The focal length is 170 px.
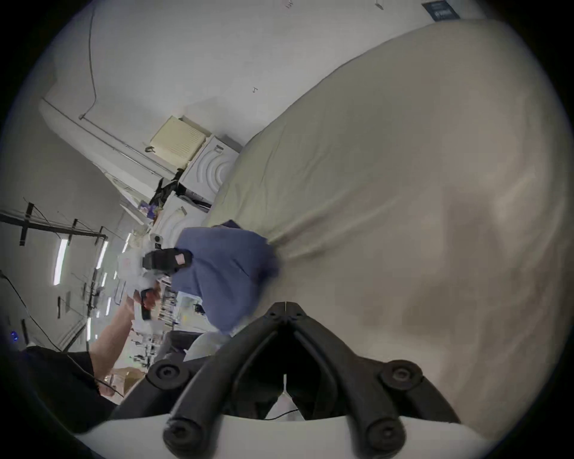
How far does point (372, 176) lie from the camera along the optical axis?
0.16m

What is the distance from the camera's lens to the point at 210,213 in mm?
1012

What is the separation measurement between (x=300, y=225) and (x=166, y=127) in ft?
5.76

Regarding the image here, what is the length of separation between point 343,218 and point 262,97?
1.25 metres

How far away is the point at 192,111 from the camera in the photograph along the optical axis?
119.9 centimetres

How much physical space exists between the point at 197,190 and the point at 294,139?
1085mm

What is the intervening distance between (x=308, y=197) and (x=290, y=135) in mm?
336

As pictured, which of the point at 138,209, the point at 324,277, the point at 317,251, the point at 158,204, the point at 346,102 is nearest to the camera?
the point at 324,277

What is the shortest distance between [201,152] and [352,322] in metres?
1.56

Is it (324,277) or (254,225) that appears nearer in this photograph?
(324,277)

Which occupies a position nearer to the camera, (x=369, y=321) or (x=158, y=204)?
(x=369, y=321)

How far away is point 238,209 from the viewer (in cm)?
50.7

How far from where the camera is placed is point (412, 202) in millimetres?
116

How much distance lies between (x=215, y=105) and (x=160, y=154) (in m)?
0.71

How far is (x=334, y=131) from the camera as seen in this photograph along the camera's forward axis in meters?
0.27

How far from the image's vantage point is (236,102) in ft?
3.48

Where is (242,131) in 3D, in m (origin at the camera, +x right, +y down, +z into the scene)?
(-0.411, -0.895, 1.348)

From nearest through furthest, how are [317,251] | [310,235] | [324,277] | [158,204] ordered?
[324,277] → [317,251] → [310,235] → [158,204]

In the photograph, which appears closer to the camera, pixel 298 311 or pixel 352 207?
pixel 298 311

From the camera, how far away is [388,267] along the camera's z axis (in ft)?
0.38

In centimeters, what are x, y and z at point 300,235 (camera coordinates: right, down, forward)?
(1.7, 0.6, 21.6)

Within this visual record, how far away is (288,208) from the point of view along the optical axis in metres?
0.27

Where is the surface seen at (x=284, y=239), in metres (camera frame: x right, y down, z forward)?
(-0.003, 0.013, 0.239)
